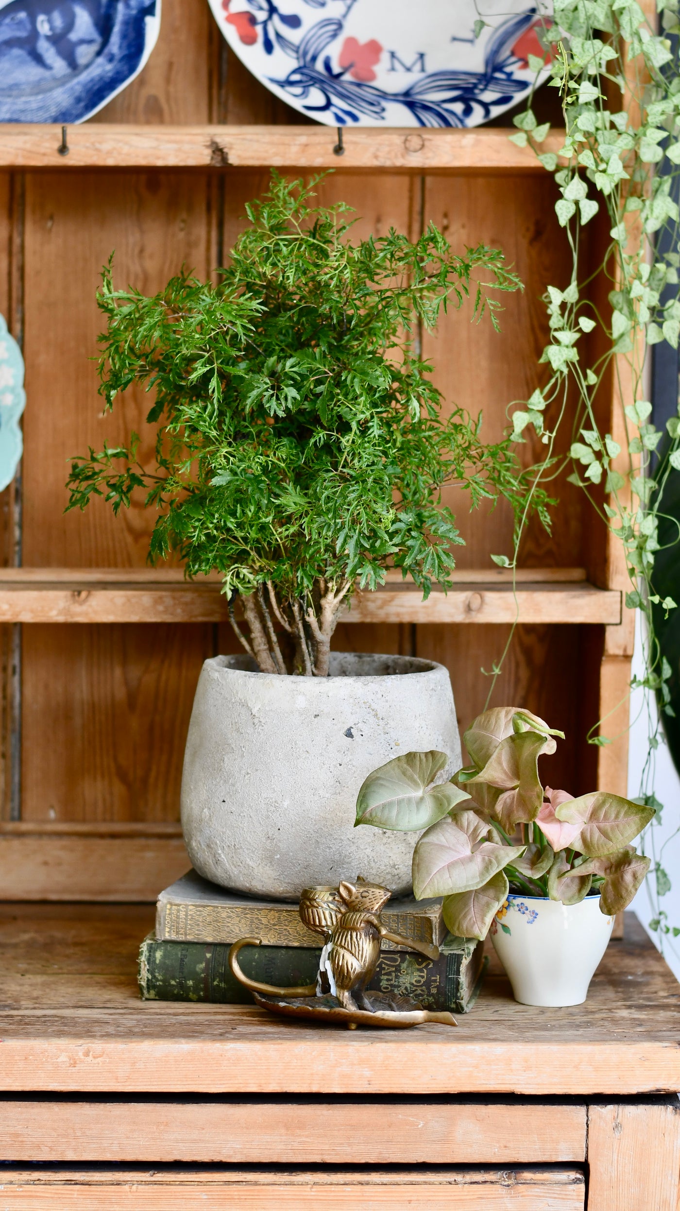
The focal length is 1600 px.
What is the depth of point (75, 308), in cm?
124.5
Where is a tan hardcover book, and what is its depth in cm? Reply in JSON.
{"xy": [270, 917], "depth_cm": 101.0}
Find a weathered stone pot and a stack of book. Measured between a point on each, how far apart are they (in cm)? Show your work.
Weathered stone pot: at (305, 769), depth ~ 99.7 cm
Stack of book: at (292, 951), depth ~ 100.6 cm
Difference across the image ~ 11.5 cm
Depth difference = 100.6 - 99.7 = 0.9 cm
Distance = sqrt(difference across the image**2 + depth difference**2) = sqrt(11.5**2 + 0.9**2) = 11.5 cm
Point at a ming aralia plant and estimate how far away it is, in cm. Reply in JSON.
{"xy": [300, 419], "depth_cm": 101.9}
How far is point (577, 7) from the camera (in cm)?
107.0
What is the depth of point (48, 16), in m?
1.172
